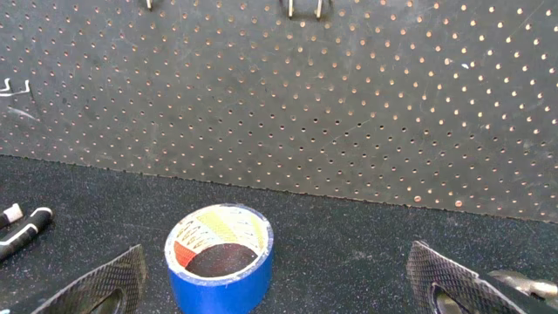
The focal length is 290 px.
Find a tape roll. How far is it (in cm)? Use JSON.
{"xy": [220, 240], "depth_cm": 29.9}
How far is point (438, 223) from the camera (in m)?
0.35
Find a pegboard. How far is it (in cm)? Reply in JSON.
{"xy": [377, 103], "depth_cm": 31.7}
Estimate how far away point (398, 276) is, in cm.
27.8
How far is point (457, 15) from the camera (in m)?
0.27
